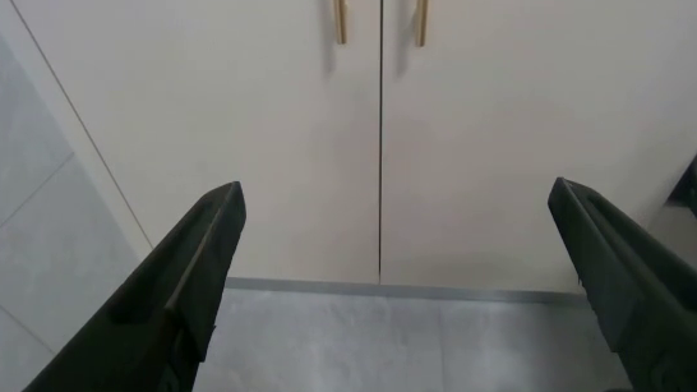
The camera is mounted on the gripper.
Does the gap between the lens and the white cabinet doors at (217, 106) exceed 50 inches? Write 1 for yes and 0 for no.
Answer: 0
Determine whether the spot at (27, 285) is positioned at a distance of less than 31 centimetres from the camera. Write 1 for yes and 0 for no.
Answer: 0
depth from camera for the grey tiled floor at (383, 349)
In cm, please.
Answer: 73.6 centimetres.
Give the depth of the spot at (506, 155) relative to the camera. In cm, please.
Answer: 52.1 centimetres.
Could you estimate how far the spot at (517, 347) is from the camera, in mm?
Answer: 723 millimetres.
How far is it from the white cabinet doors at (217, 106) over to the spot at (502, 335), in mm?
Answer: 622 millimetres.
